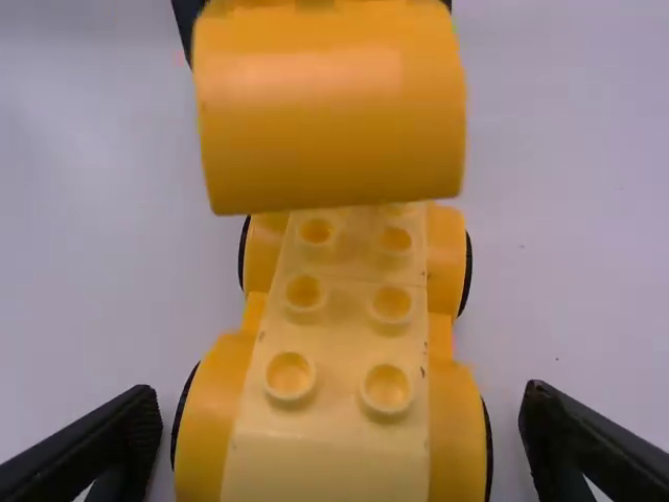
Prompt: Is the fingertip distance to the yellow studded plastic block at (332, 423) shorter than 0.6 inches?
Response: nope

